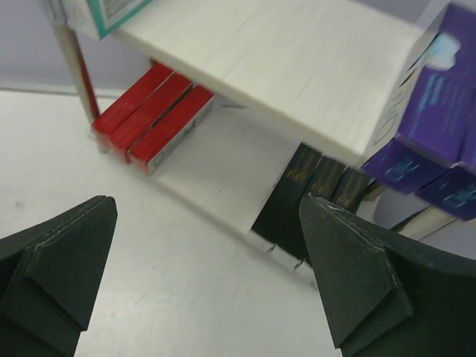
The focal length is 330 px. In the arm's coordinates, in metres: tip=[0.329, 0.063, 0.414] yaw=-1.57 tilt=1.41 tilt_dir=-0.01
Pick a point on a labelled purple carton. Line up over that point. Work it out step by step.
Labelled purple carton: pixel (453, 193)
Spot straight below the gripper: (187, 307)
Offset right in the image ≈ 0.170 m
Offset up in the image ≈ 0.029 m
Image right, in the arm's axes = (cos(yaw), sin(yaw)) = (cos(-1.57), sin(-1.57)) = (0.001, -1.000)
Image up, in the arm's axes = (-sin(yaw), cos(yaw)) = (1.000, 0.001)
Move = offset right × image right + offset up × image up = 0.170 × (0.001, -1.000) + 0.029 × (1.000, 0.001) = (0.029, -0.170) m
Goal = tip + move = (0.329, 0.063) + (0.029, -0.170) = (0.358, -0.107) m
Length of the move = √(0.029² + (-0.170)²) = 0.172 m
Lined up already (within 0.02 m)? 0.172 ≥ 0.02, so no
